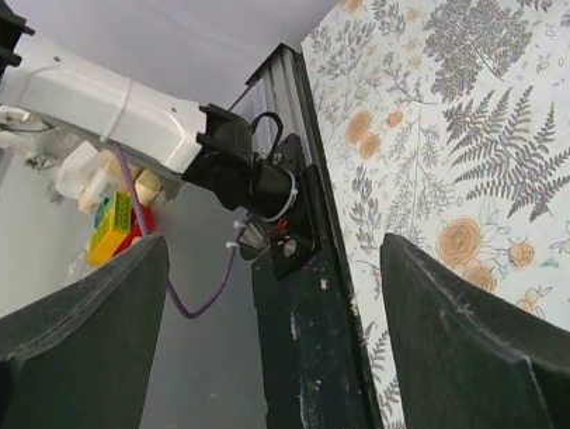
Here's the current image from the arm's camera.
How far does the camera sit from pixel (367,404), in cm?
It's about 46.0 centimetres away.
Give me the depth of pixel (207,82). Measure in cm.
89.6 centimetres, roughly.
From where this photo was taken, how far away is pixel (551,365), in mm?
Its depth is about 65 millimetres.
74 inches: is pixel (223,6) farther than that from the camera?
no
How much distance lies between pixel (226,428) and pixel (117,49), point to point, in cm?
About 57.2 centimetres, straight-line.
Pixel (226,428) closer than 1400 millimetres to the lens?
yes
